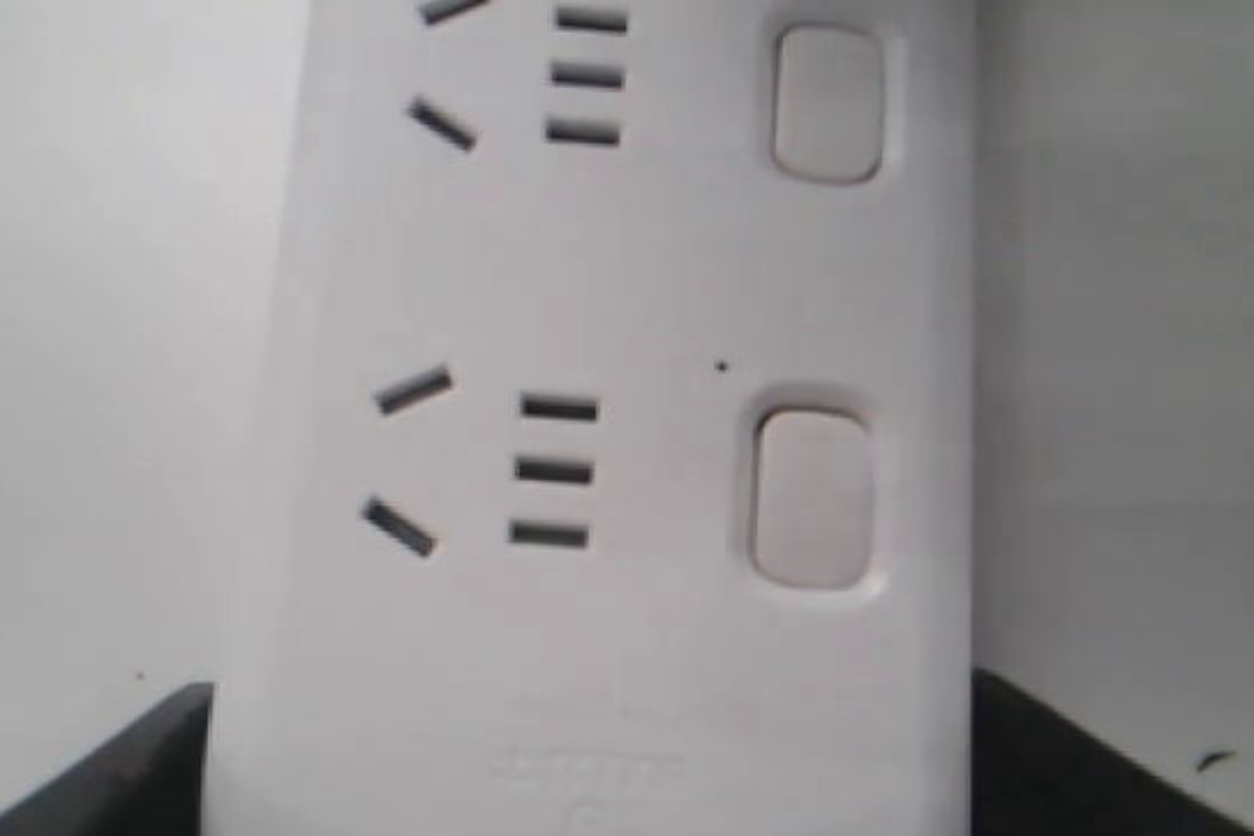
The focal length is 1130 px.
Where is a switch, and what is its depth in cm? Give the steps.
Pixel: (816, 472)
Opposite edges: (809, 588), (818, 412)
Size in pixels = √((818 - 809)² + (588 - 412)²) = 176 px
True size ≈ 1.7 cm
Distance = focal length · true size / size in pixels = 1130 · 1.7 / 176 = 10.9 cm
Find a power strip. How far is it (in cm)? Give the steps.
Pixel: (590, 749)
Opposite edges: (245, 519), (968, 526)
Size in pixels = √((968 - 245)² + (526 - 519)²) = 723 px
True size ≈ 6.9 cm
Distance = focal length · true size / size in pixels = 1130 · 6.9 / 723 = 10.8 cm
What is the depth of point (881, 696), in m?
0.105
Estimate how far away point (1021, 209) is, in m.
0.151
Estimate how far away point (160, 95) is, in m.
0.149
